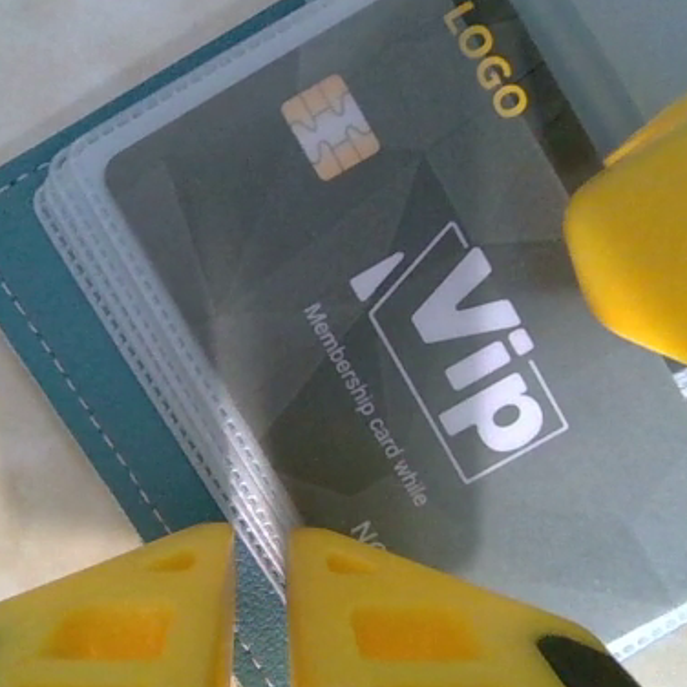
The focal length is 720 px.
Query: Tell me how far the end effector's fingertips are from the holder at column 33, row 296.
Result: 1.8in
